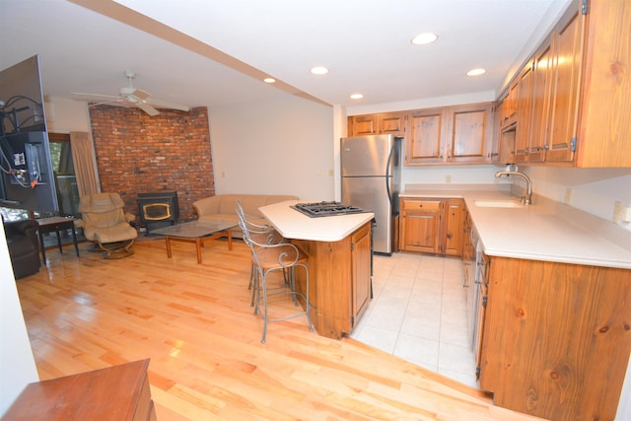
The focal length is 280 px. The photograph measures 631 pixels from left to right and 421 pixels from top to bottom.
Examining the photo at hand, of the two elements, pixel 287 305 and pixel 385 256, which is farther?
pixel 385 256

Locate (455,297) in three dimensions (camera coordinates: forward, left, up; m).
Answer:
(2.77, -1.40, -0.86)

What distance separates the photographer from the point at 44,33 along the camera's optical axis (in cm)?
248

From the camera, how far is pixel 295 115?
16.2ft

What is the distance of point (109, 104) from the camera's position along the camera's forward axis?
5.25m

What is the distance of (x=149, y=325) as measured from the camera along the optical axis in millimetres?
2445

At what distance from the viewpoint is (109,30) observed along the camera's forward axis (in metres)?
2.45

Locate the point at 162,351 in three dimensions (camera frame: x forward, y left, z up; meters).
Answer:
(2.09, 1.15, -1.06)

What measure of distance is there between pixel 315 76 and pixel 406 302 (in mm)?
2388

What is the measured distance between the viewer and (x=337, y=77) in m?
2.81

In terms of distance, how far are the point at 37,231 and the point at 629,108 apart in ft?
20.2

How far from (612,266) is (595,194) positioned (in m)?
0.70

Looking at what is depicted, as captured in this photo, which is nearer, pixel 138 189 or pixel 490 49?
pixel 490 49

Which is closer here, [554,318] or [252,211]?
[554,318]

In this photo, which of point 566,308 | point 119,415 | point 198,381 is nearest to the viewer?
point 119,415

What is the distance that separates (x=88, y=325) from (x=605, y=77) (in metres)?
3.80

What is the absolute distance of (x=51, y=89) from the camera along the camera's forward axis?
4223mm

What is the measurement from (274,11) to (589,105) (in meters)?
1.58

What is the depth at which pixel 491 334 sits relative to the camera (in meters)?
1.50

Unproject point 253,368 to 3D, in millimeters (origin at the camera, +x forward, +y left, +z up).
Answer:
(1889, 418, -1070)

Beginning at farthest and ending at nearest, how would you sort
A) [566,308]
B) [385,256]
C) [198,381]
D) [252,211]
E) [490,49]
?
[252,211]
[385,256]
[490,49]
[198,381]
[566,308]

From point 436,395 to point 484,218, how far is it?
1294 millimetres

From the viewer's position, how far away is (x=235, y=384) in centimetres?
176
